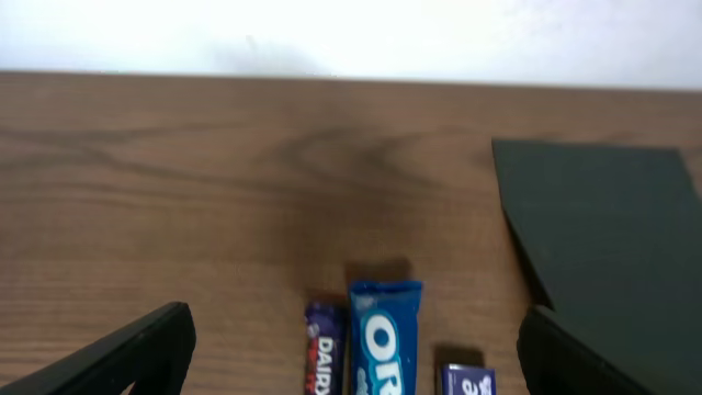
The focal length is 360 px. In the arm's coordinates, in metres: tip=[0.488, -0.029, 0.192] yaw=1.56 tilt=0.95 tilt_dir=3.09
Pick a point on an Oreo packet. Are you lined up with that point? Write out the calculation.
Oreo packet: at (384, 301)
Where the gripper would land if it went straight down: (337, 363)
Error right in the picture ≈ 0.033 m
Error up in the picture ≈ 0.041 m
Picture right, in the arm's axes = (cos(yaw), sin(yaw)) = (cos(1.56), sin(1.56)) = (0.011, 1.000)
Picture up, in the arm's axes = (-sin(yaw), cos(yaw)) = (-1.000, 0.011)
Move = error right × picture right + error up × picture up = 0.033 × (0.011, 1.000) + 0.041 × (-1.000, 0.011) = (-0.041, 0.033) m
Goal = tip + move = (0.488, -0.029) + (-0.041, 0.033) = (0.447, 0.004) m
Length of the move = √((-0.041)² + 0.033²) = 0.053 m
Lined up (within 0.02 m)? 0.053 ≥ 0.02, so no
